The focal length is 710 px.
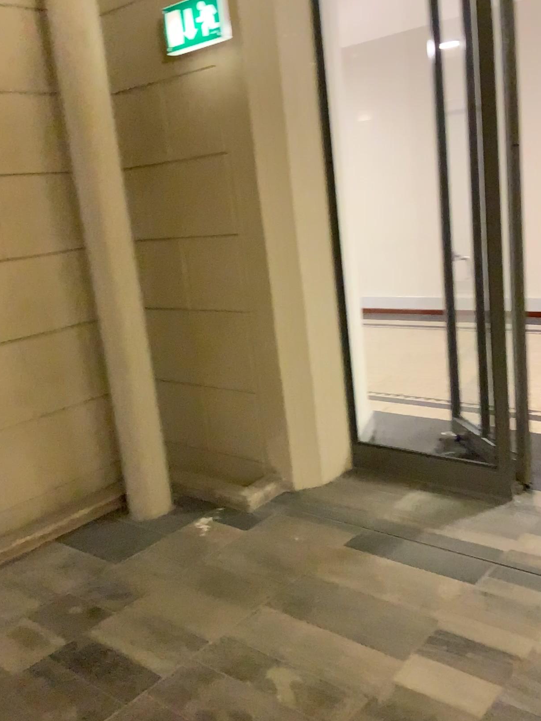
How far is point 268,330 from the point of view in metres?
3.45

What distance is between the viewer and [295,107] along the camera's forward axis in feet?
10.9

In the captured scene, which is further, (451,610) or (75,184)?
(75,184)

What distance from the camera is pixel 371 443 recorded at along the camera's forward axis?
3.78 m

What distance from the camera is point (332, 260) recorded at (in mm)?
3630

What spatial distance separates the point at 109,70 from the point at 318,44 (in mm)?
1150

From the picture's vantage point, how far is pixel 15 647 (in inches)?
100

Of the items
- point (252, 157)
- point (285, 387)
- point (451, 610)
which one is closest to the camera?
point (451, 610)

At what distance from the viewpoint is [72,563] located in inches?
122

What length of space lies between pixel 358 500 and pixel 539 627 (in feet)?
3.89

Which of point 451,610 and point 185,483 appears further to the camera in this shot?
point 185,483

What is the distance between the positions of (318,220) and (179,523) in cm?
162

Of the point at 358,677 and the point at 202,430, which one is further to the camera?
the point at 202,430

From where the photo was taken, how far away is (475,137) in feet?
9.85

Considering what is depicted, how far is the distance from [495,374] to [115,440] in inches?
77.8

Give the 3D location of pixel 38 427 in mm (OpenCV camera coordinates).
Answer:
(-1179, 340, 3643)

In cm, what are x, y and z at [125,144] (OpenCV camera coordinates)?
(-78, -116, 379)

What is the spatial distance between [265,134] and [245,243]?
516 millimetres

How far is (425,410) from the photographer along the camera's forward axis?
4689 mm

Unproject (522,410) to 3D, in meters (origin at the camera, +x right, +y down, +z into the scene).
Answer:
(1.16, 0.23, 3.26)

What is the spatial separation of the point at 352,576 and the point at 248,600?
16.1 inches

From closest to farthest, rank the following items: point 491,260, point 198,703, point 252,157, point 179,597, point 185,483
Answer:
point 198,703 → point 179,597 → point 491,260 → point 252,157 → point 185,483

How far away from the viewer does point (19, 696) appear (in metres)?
2.28
